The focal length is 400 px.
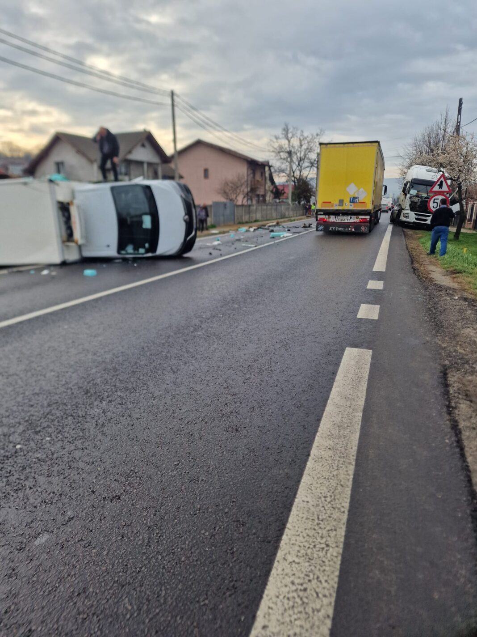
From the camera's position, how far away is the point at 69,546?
5.76ft

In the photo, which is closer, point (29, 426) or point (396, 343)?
point (29, 426)

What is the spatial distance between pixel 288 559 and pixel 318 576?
13 centimetres

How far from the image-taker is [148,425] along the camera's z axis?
272cm

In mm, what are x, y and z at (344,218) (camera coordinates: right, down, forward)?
(4721, -4423, 17750)

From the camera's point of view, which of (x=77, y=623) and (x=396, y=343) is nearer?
(x=77, y=623)

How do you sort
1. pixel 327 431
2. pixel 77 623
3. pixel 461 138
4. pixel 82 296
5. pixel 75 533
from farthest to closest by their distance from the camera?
pixel 461 138, pixel 82 296, pixel 327 431, pixel 75 533, pixel 77 623

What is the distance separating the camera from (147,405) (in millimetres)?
3000

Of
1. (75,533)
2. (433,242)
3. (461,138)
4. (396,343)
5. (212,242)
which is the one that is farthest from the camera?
(461,138)

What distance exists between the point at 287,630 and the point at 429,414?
181cm

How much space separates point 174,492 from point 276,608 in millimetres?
780

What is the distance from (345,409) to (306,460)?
0.67m

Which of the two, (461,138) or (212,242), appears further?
(461,138)

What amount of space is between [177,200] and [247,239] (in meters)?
7.39

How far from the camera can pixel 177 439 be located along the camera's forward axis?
99.3 inches

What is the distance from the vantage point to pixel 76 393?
3.24m

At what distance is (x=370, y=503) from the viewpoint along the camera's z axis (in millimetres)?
1934

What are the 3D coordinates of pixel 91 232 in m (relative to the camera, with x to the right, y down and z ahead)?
(-3.95, -2.31, 10.71)

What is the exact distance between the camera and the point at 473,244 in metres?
16.3

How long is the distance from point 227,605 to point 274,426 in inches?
49.3

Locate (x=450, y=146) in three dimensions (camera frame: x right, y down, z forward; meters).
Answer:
(10.36, -8.36, 19.45)

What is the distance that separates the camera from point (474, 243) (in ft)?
55.2

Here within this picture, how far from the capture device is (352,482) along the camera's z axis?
2080mm
